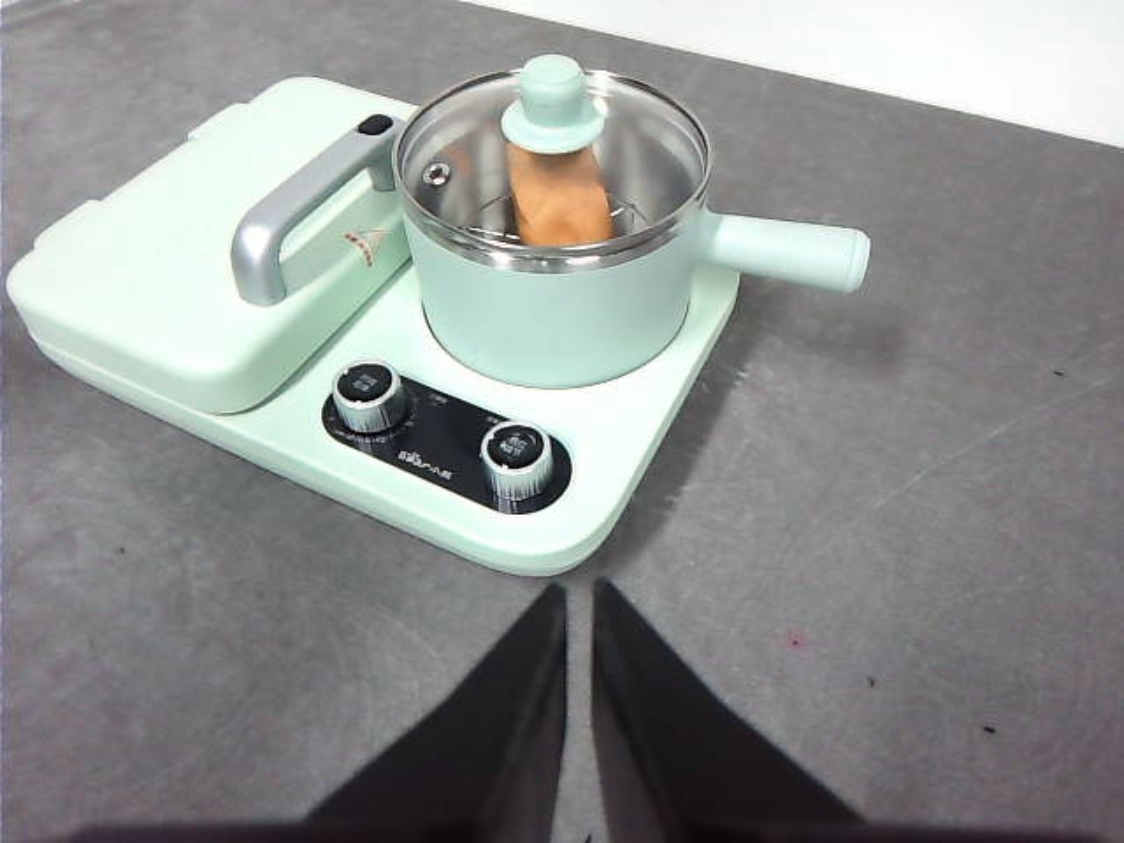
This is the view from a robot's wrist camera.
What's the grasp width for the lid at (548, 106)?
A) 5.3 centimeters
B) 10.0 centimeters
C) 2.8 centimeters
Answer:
B) 10.0 centimeters
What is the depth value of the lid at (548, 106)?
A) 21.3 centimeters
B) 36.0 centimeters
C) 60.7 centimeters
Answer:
B) 36.0 centimeters
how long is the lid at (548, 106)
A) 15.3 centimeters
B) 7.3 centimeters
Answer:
A) 15.3 centimeters
